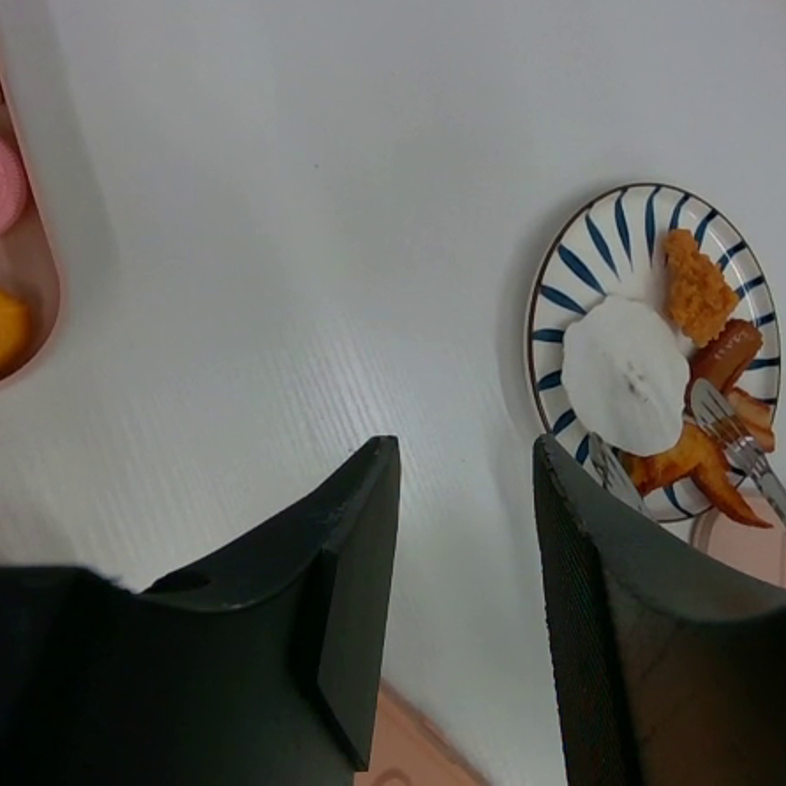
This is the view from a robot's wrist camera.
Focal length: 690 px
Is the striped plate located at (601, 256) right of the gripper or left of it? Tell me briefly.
To reach the striped plate located at (601, 256), the hand has to go right.
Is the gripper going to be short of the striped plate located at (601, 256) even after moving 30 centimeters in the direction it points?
No.
